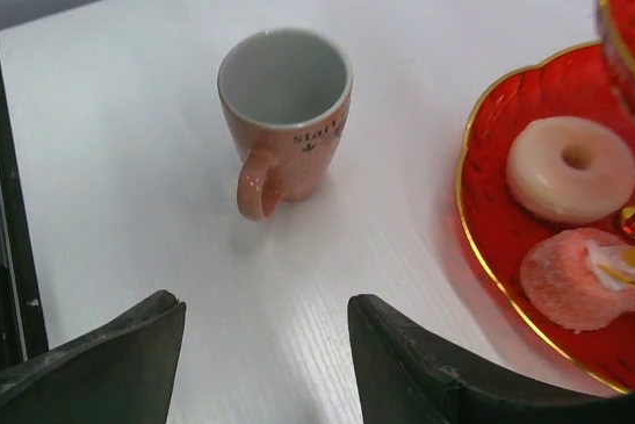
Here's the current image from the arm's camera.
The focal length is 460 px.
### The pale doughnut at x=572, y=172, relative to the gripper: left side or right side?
right

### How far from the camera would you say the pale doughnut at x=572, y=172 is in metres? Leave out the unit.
0.256

